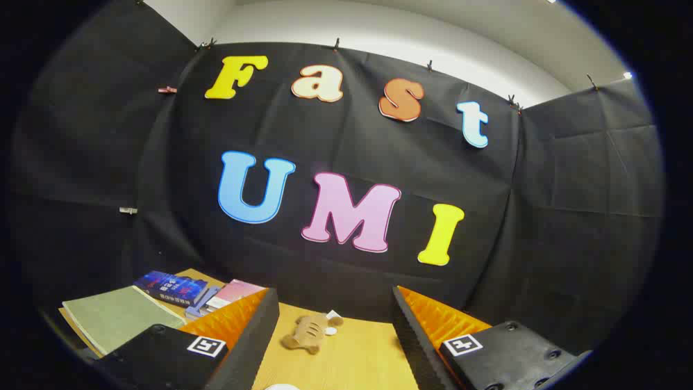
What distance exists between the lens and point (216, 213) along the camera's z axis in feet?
3.05

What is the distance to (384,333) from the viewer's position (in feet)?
2.32

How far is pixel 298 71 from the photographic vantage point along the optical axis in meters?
0.96

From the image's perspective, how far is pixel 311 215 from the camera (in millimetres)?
925

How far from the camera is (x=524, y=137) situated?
3.218ft

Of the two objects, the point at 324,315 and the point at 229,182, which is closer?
the point at 324,315

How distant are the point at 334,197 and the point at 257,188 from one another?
334 millimetres

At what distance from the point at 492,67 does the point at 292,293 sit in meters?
1.93

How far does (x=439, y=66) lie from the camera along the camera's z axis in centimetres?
102.7

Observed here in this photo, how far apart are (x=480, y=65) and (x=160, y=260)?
2.36 m

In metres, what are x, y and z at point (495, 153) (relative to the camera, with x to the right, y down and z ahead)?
(0.777, -0.250, 0.987)

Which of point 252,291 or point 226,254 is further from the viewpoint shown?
point 226,254

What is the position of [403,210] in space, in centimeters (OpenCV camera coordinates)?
(24.3, 7.3, 94.0)

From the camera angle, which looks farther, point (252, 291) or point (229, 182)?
point (229, 182)

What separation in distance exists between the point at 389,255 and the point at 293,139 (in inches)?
27.73

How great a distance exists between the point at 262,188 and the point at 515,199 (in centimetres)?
126.5

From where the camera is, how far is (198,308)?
54.4 cm

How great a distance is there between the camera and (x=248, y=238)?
3.009 ft

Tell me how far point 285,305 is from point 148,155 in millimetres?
1170

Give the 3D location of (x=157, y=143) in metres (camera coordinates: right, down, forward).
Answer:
(-1.063, -0.341, 0.931)

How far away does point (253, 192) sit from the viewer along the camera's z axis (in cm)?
93.0
